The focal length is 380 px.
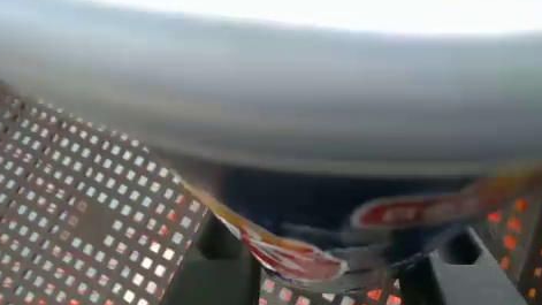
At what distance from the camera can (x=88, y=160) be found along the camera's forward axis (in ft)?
0.89

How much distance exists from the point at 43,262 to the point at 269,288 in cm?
15.4

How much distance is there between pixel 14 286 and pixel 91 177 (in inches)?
3.30

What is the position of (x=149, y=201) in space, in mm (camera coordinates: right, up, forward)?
(-79, -33, 249)

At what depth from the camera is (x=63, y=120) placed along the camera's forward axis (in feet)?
0.94

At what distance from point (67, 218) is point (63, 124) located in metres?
0.07

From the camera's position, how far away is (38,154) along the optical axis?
281 millimetres

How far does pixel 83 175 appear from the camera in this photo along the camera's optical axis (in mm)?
267

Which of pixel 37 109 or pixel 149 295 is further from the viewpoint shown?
pixel 37 109

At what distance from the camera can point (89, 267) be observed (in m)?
0.24

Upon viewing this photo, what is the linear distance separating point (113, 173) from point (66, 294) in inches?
3.21

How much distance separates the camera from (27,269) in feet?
0.83

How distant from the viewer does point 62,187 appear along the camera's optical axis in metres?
0.27

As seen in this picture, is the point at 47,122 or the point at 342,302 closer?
the point at 342,302

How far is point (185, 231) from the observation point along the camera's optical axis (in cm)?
23.5

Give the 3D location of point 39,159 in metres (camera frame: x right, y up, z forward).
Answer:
(-0.167, -0.005, 0.280)
